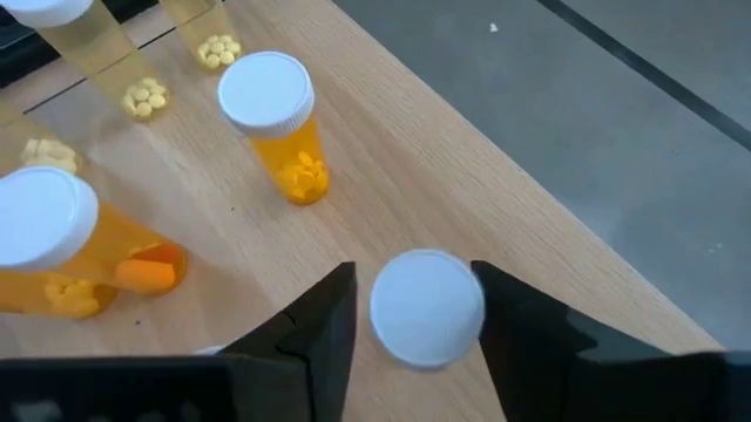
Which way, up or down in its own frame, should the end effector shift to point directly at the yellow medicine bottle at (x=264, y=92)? Up
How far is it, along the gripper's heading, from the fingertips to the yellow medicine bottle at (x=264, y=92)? About 0.7 inches
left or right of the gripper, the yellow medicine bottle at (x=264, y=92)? Left
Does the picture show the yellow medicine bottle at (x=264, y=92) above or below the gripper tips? Above
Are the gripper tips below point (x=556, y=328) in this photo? No
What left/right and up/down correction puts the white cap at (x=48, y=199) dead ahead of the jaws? 3.7 inches left, then 1.0 inches up
